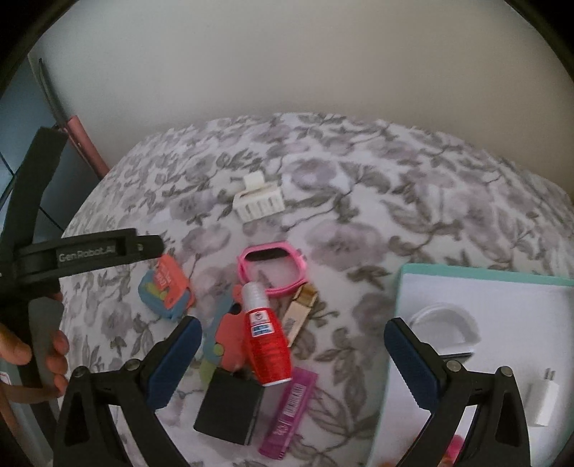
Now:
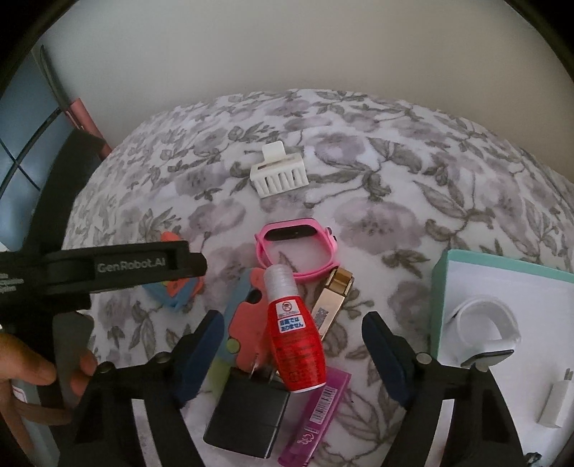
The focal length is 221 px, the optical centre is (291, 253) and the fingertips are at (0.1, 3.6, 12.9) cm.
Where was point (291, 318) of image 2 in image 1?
[262, 325]
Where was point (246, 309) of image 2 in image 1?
[229, 319]
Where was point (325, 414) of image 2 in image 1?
[296, 408]
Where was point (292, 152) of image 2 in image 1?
[271, 180]
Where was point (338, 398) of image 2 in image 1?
[307, 394]
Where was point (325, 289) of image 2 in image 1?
[293, 302]
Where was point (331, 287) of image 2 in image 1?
[299, 300]
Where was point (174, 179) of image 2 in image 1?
[169, 204]
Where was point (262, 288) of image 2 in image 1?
[241, 301]
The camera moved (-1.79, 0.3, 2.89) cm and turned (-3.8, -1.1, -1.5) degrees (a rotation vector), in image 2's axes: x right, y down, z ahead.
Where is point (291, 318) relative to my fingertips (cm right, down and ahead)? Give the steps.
Same point in image 1: (262, 325)
Lens distortion: small
With the camera's turn undone = (262, 325) rotated by (3.8, 1.1, 1.5) degrees = (265, 308)
Parallax in x = 265 − 291 = -26 px
Pixels from centre = 265 − 291 = -26 px
Depth = (focal length × move right − pixels from centre × move ahead) / parallax = (221 × (-1.79) − (-26) × 2.89) / (-26) = (-395.59 − (-75.14)) / (-26) = -320.45 / (-26) = 12.3 cm
Right of the camera = (x − centre x) × depth / focal length = (291 − 291) × 12.3 / 221 = 0.0 cm
Down from the camera = (y − centre y) × depth / focal length = (318 − 253) × 12.3 / 221 = 3.6 cm
From the fingertips = (right, down, depth) − fingertips = (0.0, 3.6, 12.3) − (0.1, 3.6, 12.9) = (-0.1, 0.0, -0.6) cm
Between the fingers? yes
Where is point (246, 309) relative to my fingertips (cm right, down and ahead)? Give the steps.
Same point in image 1: (229, 319)
Lens distortion: too large to triangulate
Depth ≈ 14.3 cm
Right of the camera ≈ -3.0 cm
Down from the camera ≈ 3.8 cm
From the fingertips = (right, down, depth) − fingertips = (-3.0, 3.8, 14.3) − (0.1, 3.6, 12.9) = (-3.1, 0.2, 1.4) cm
Between the fingers? maybe
